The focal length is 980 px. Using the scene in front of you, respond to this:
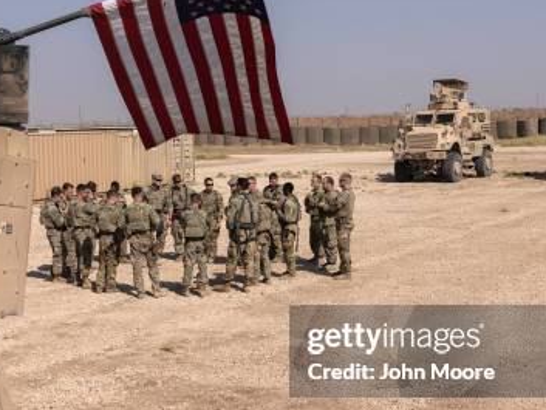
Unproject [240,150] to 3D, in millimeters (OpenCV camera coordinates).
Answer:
(-2122, -3518, 63760)

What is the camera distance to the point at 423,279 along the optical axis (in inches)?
595

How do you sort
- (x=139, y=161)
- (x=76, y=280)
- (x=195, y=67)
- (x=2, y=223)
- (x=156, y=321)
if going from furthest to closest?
(x=139, y=161), (x=76, y=280), (x=156, y=321), (x=195, y=67), (x=2, y=223)

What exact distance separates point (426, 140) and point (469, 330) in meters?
19.4

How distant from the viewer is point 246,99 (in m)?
6.77

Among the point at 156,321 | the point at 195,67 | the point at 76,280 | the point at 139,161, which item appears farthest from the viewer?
the point at 139,161

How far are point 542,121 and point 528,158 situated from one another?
62.4 feet

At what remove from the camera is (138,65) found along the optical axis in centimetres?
649

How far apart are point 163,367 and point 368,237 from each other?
1035 centimetres

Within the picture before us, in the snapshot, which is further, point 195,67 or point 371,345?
point 371,345

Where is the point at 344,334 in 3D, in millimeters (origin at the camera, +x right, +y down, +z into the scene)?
(854, 1563, 11787)

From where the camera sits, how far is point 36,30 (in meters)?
4.96

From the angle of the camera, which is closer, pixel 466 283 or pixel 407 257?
pixel 466 283

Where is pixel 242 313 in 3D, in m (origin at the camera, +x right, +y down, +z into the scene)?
(-0.41, 1.44, 12.95)

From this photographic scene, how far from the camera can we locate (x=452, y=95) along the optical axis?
33074 mm

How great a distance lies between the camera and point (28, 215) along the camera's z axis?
468 centimetres

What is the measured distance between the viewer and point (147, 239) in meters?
13.9

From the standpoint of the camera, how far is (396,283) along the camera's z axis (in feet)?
48.4

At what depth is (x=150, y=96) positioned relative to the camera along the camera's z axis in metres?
6.65

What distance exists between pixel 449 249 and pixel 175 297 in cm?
619

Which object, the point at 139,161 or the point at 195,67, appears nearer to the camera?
the point at 195,67

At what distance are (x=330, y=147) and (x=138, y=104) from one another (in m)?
58.5

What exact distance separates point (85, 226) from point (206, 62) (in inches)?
336
